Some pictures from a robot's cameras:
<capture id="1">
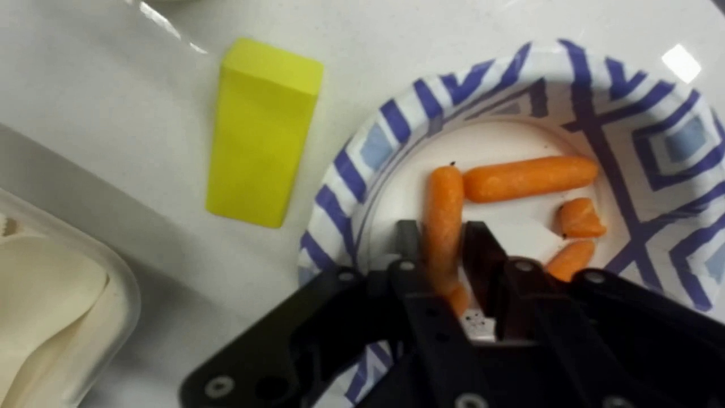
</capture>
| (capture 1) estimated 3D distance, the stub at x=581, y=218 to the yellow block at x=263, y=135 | 5 inches |
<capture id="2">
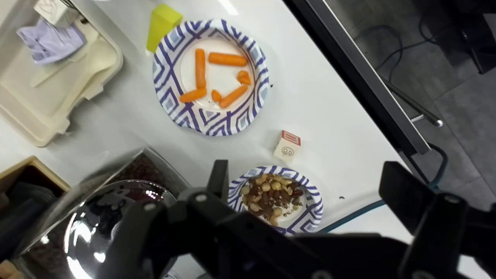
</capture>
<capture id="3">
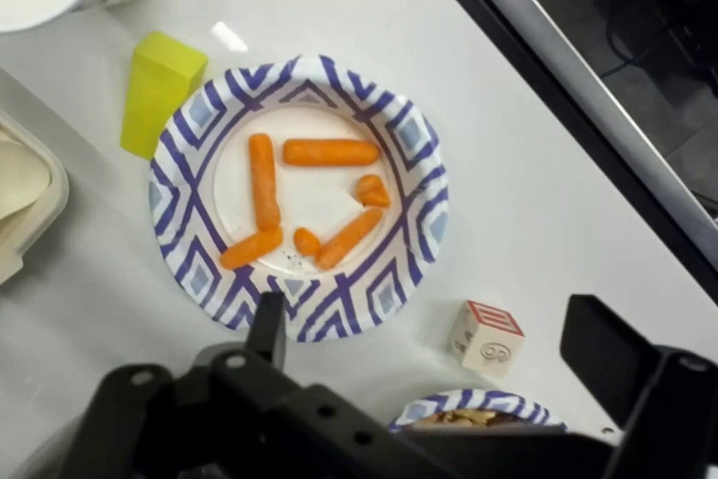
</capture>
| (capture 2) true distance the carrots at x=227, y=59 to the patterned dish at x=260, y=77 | 2 inches |
